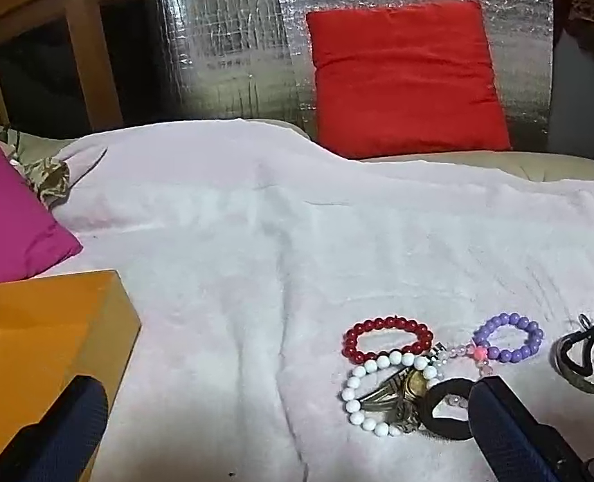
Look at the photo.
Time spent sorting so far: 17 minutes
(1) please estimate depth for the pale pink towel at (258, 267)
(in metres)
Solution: In camera coordinates, the pale pink towel at (258, 267) has a depth of 0.442 meters.
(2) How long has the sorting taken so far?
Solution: The sorting has taken 17 minutes so far.
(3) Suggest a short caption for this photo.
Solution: Bead bracelets on a pale cloth
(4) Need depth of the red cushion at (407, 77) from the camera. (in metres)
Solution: The red cushion at (407, 77) sits 0.809 meters from the camera.
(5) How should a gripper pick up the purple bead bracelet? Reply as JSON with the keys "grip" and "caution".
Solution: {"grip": "Pinch one side of the bead loop gently and lift straight up", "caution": "Avoid pulling hard, as the string holding the beads could snap"}
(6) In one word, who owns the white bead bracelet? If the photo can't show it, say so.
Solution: Unknown
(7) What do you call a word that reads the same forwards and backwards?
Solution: A palindrome
